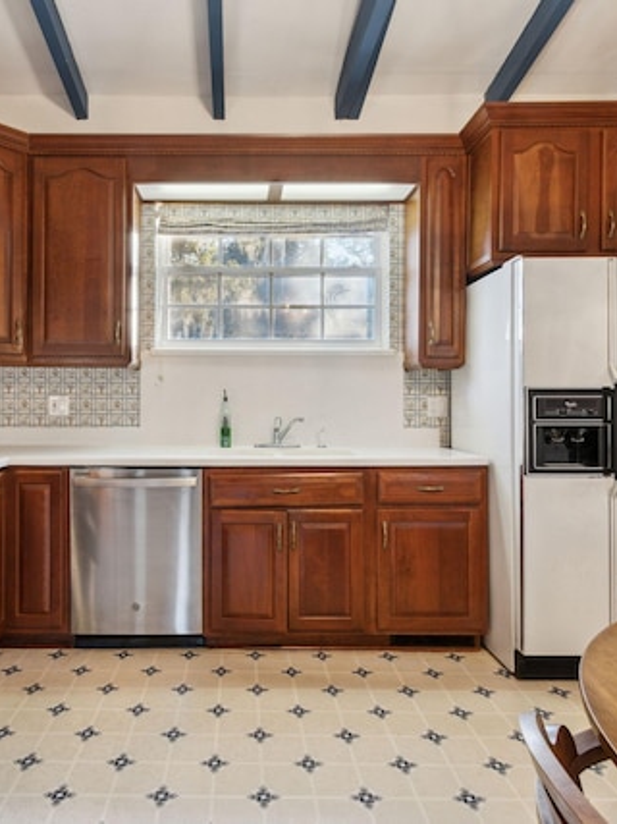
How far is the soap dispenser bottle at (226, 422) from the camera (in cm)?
327.5
